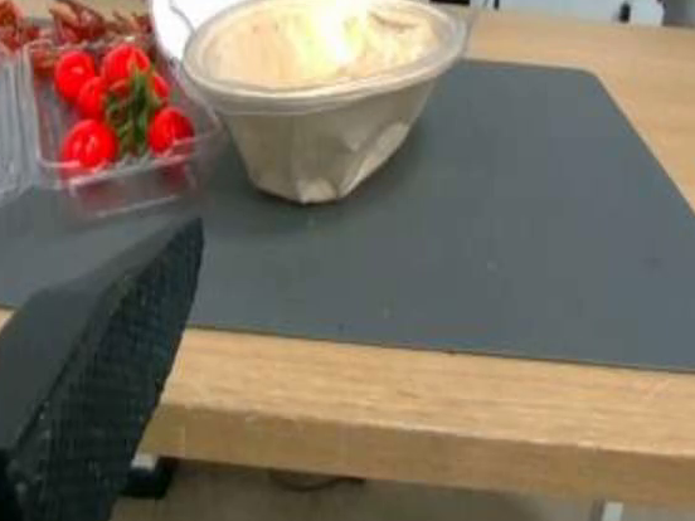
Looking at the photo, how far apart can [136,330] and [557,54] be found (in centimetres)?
59.0

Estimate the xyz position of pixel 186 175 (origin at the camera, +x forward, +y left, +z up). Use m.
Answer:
(0.340, 0.087, 0.035)

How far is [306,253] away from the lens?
0.307 m

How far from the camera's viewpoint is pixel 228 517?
115.0cm

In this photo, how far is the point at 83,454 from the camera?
85mm

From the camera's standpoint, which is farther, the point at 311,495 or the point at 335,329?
the point at 311,495

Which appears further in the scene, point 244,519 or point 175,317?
point 244,519

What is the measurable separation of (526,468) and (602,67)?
441mm

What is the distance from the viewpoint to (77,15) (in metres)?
0.515

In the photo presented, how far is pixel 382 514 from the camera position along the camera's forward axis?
1166mm

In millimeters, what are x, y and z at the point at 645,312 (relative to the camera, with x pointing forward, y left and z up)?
(268, -134, -18)

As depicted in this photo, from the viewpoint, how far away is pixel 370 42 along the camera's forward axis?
17.11 inches

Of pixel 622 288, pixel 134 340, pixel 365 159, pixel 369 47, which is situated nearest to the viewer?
pixel 134 340

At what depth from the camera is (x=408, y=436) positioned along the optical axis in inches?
8.70

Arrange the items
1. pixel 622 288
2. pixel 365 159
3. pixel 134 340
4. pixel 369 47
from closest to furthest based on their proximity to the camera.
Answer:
pixel 134 340 < pixel 622 288 < pixel 365 159 < pixel 369 47

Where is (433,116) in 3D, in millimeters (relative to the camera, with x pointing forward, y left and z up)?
(451, -64, 81)

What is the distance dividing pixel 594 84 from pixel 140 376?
50.9 cm

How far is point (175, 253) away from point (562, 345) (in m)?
0.187

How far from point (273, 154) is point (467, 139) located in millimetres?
158

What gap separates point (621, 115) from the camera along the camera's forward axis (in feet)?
1.528

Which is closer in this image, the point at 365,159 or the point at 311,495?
the point at 365,159

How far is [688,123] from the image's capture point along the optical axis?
1.487 feet

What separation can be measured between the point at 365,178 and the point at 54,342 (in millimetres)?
292
